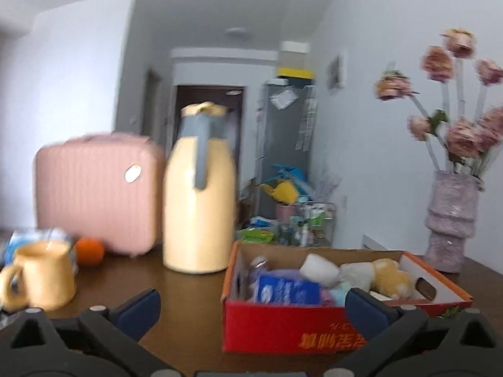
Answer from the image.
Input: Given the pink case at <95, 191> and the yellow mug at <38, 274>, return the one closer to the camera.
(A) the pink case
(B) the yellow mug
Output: (B)
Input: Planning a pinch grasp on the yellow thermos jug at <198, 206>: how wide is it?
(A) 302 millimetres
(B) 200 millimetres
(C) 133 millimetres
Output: (C)
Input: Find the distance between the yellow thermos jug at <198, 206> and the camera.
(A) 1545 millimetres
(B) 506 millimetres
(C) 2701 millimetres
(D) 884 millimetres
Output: (B)
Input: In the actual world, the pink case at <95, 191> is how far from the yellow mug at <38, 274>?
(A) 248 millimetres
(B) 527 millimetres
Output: (A)
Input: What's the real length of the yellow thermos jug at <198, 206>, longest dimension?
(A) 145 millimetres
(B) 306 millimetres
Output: (B)
